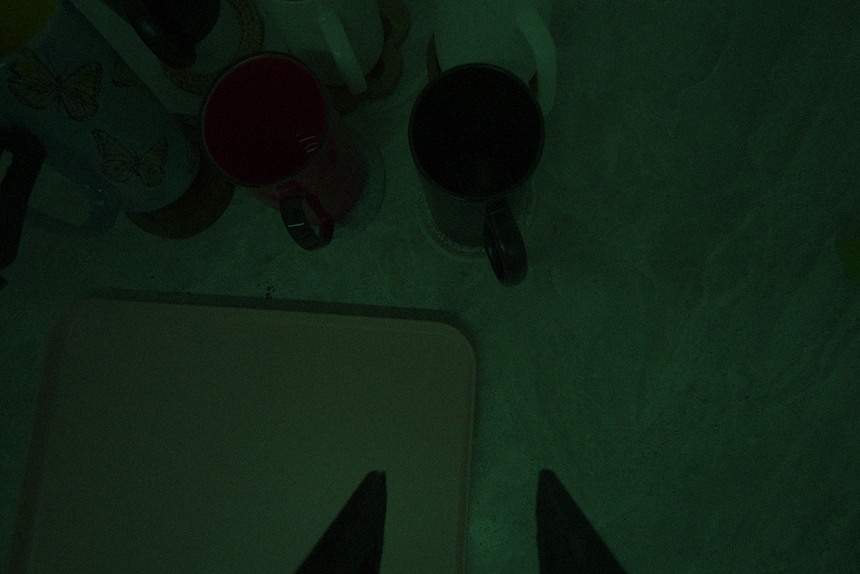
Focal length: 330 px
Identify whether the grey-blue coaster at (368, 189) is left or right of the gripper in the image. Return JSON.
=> {"value": "left"}
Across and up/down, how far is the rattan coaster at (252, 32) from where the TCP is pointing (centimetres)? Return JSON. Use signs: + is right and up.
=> {"right_cm": -19.3, "up_cm": 16.3}
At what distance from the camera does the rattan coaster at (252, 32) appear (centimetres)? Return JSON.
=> {"value_cm": 32.4}
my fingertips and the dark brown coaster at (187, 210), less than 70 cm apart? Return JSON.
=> {"value": true}
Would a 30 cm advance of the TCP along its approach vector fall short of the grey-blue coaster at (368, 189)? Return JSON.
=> {"value": false}
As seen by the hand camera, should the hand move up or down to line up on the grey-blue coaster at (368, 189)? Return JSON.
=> {"value": "up"}
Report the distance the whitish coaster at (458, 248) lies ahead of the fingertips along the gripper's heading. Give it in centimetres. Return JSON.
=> {"value_cm": 21.5}
